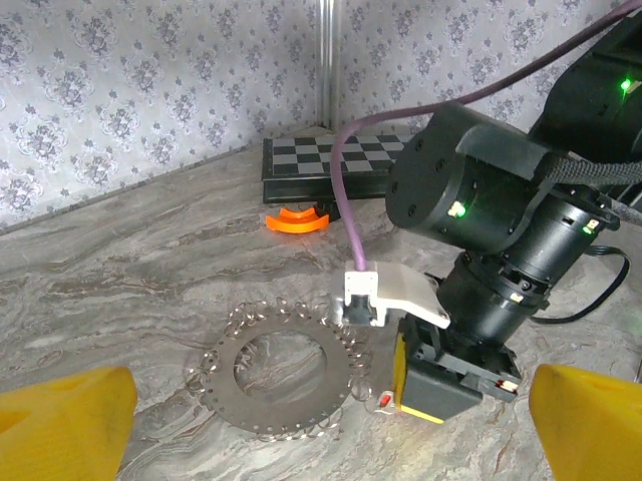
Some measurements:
Give me the depth of point 64,291. A rough figure will do.

Approximately 0.45 m

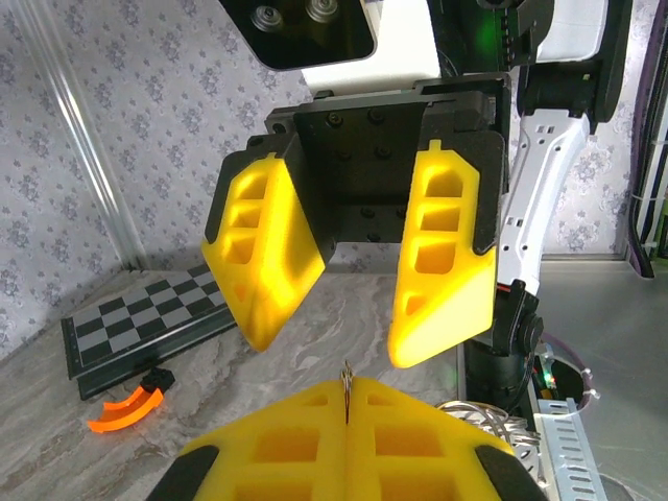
Give me the depth of point 622,179. A rough figure will do.

Approximately 0.65 m

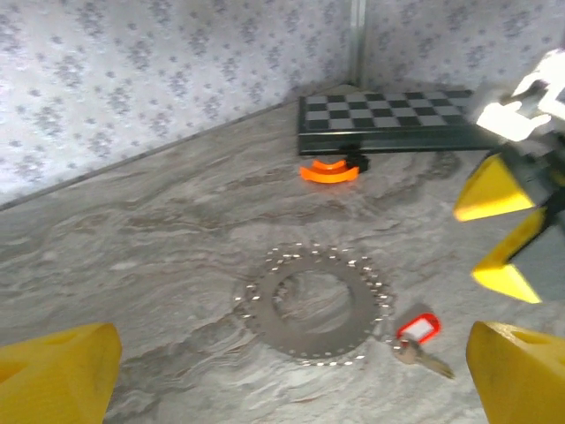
Give me the depth of point 221,46. A rough figure will do.

Approximately 0.69 m

